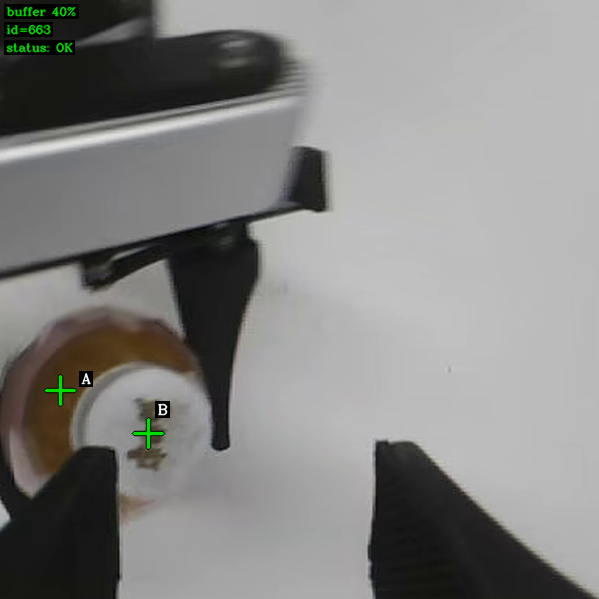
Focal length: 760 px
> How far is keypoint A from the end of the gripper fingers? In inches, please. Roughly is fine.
approximately 4 inches
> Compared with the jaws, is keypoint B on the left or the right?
left
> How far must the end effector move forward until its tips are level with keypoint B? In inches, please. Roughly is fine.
approximately 2 inches
